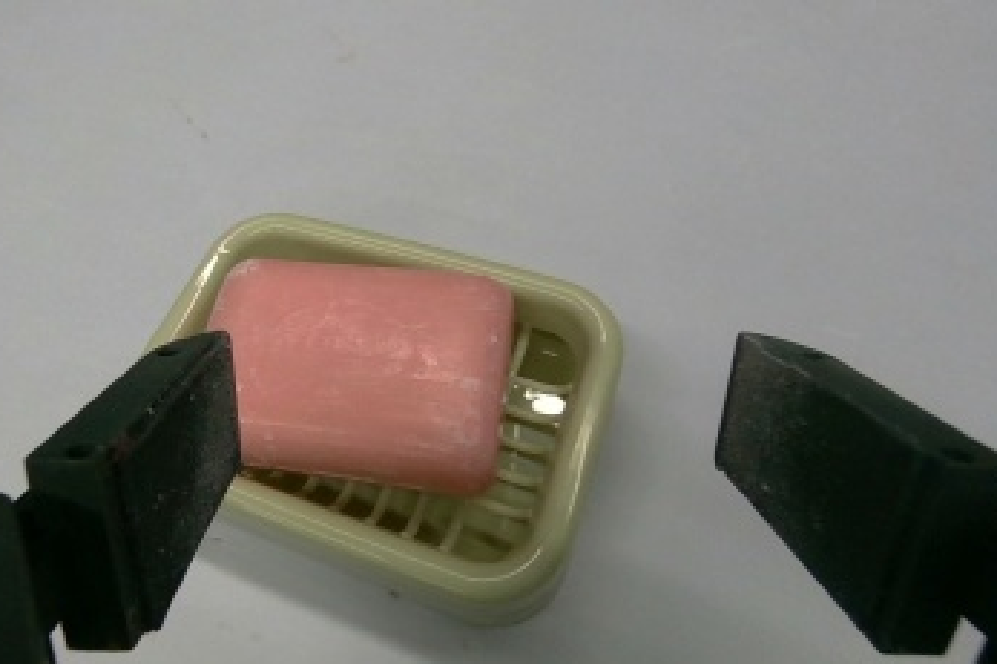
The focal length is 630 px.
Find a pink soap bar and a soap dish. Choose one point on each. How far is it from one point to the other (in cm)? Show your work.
Pink soap bar: pixel (372, 346), depth ≈ 14.7 cm
Soap dish: pixel (466, 553), depth ≈ 14.1 cm
Gap in the image plane ≈ 5.2 cm
Depth gap = 14.7 - 14.1 = 0.6 cm
Distance = √(gap in the image plane² + depth gap²) = √(5.2² + 0.6²) = 5.2 cm
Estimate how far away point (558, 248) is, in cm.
21.0
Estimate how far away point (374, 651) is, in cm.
15.8
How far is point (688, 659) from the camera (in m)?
0.149
